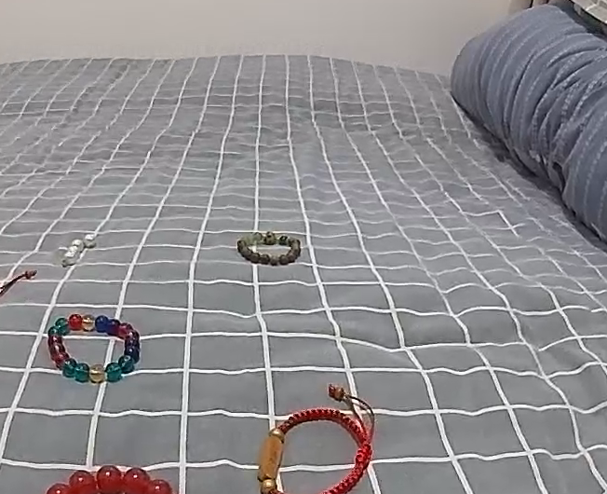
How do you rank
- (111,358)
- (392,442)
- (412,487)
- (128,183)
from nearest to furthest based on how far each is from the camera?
(412,487) → (392,442) → (111,358) → (128,183)

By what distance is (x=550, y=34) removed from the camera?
850 mm

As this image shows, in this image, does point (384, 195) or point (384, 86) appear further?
point (384, 86)

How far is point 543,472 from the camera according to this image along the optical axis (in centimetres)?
28.5

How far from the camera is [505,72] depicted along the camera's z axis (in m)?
0.913

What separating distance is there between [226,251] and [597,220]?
0.444 metres

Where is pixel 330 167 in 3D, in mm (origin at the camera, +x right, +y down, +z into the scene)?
(38, -109, 775)

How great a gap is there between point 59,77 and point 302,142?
605mm

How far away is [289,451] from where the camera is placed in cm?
28.4

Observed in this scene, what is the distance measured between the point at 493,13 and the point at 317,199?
0.922m

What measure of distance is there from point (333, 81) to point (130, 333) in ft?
3.021

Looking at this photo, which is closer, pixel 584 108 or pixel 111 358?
pixel 111 358

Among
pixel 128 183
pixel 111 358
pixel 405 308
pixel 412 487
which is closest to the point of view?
pixel 412 487

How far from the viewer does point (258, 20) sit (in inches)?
49.13

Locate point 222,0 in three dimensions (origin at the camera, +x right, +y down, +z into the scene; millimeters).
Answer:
(-169, -574, 1224)

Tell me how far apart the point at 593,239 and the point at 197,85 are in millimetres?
779

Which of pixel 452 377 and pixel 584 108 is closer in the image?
pixel 452 377

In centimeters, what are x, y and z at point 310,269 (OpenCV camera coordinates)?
(0.6, 1.9, 47.1)

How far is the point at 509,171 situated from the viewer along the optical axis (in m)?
0.899

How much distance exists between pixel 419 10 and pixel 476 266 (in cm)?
95.4

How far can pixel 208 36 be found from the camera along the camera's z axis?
125.3 centimetres

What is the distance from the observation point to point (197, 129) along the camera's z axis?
90.8 centimetres

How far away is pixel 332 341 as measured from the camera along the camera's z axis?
1.228 feet
